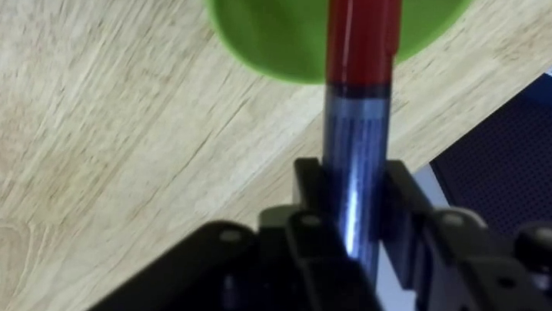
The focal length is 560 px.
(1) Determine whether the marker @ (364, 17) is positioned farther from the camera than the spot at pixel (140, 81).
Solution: Nope.
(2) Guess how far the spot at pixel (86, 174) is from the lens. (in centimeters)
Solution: 36.0 centimeters.
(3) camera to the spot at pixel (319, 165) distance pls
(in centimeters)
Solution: 16.2 centimeters.
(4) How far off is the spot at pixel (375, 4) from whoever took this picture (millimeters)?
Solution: 145 millimeters.
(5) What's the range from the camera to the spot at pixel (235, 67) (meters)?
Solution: 0.312 meters.
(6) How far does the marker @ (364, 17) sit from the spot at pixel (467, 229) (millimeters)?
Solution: 58 millimeters.
